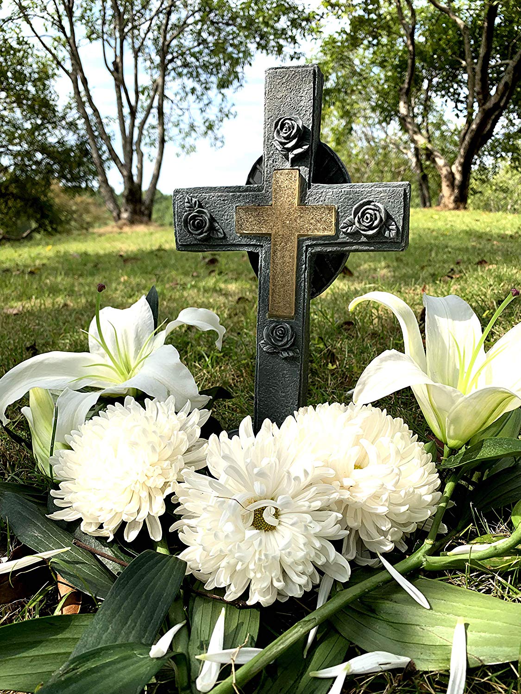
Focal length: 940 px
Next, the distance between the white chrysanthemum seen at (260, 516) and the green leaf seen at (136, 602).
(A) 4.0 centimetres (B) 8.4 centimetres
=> (B) 8.4 centimetres
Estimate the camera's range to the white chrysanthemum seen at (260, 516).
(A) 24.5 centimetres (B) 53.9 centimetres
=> (B) 53.9 centimetres
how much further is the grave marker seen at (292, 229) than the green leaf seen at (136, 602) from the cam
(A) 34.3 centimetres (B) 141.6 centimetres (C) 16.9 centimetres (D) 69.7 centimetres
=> (C) 16.9 centimetres
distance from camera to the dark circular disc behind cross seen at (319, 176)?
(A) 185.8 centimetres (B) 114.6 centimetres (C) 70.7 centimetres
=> (C) 70.7 centimetres
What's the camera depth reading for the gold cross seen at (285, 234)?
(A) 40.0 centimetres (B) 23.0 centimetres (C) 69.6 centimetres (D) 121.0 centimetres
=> (C) 69.6 centimetres
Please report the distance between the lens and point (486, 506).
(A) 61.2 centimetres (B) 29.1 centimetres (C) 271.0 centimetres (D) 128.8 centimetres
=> (A) 61.2 centimetres
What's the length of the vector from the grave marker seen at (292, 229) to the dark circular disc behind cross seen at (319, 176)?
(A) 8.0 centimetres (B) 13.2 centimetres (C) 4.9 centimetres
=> (C) 4.9 centimetres
